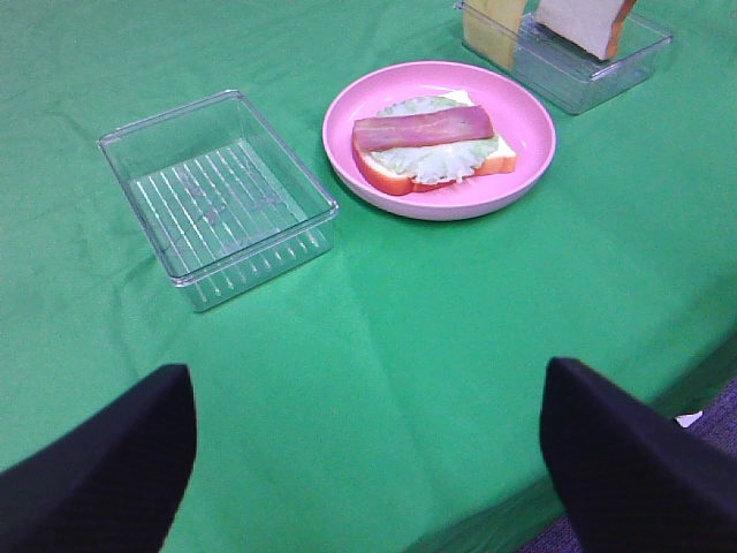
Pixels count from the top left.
Operator: how far is the sandwich near (426,143) in front of gripper along the direction its pointing
[centimeters] Round it. Tell me briefly.
Robot: That'd be 41cm.
Operator: How much lateral travel brings the tool tip in line with the sandwich near (426,143), in centimeters? Round it. Tell me briefly.
Robot: 6cm to the right, more or less.
